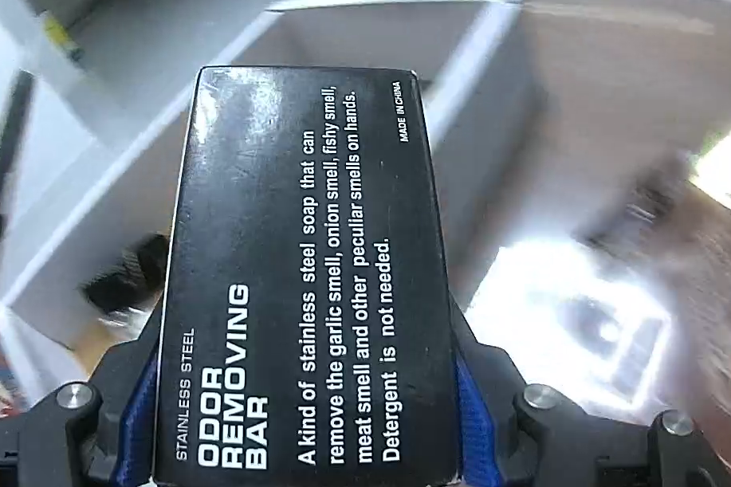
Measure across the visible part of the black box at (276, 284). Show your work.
Physical size ~ 5.7 cm
Edges: (167, 284), (446, 284)
Size in the image = 446 - 167 = 279 px
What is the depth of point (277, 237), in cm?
10.1
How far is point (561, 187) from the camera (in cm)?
32.8
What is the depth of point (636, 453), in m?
0.060
